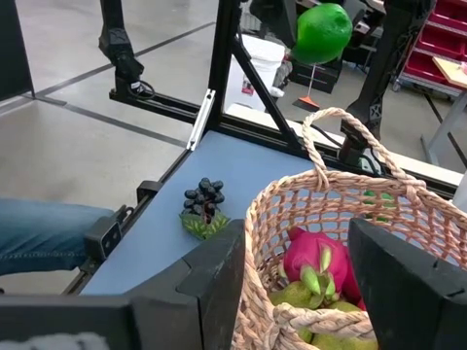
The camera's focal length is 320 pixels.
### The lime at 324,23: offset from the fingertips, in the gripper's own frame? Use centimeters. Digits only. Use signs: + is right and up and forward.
4.0, 8.4, 20.9

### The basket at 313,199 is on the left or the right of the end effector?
right

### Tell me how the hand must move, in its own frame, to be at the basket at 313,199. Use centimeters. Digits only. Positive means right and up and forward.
5.5, -12.9, 30.3

